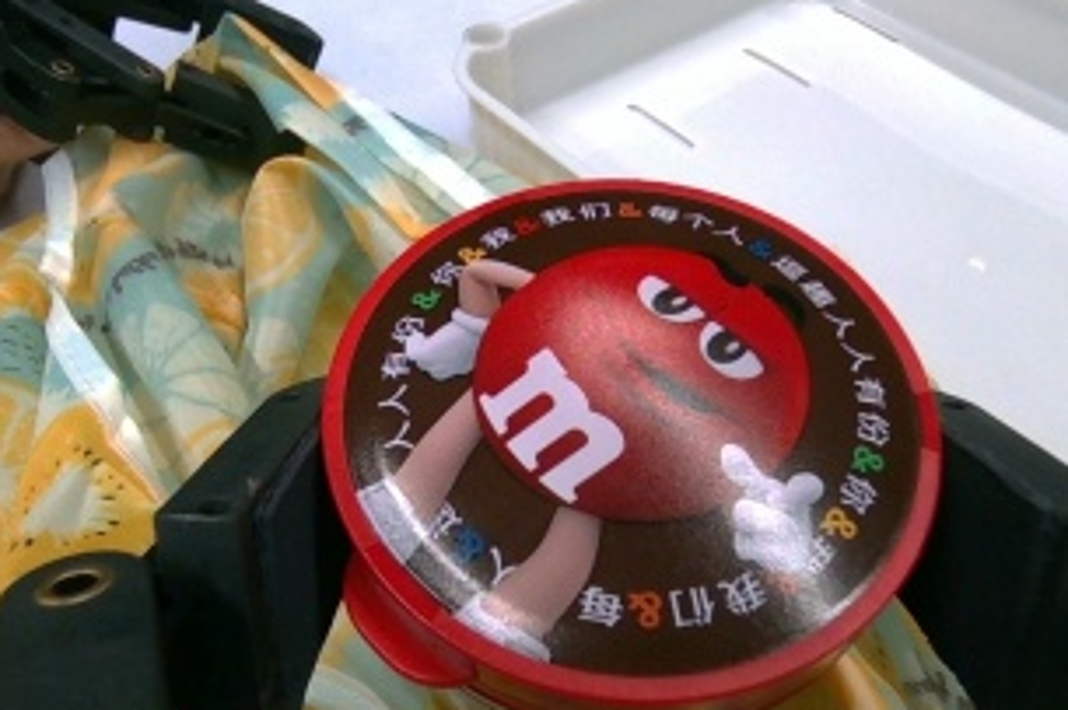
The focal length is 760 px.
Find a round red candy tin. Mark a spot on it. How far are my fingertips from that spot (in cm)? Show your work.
Where the fingertips would meet: pixel (605, 442), depth: about 11.2 cm
Round red candy tin: pixel (628, 452), depth: about 8.0 cm
Ahead = object depth - fingertip depth = 8.0 - 11.2 = -3.2 cm
Right of the fingertips: about 0.0 cm
Down from the fingertips: about -0.1 cm
Total distance = sqrt(ahead^2 + right^2 + down^2) = sqrt((-3.2)^2 + 0.0^2 + (-0.1)^2) = 3.2 cm
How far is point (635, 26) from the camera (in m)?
0.295
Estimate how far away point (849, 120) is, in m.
0.285
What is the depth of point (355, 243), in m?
0.197
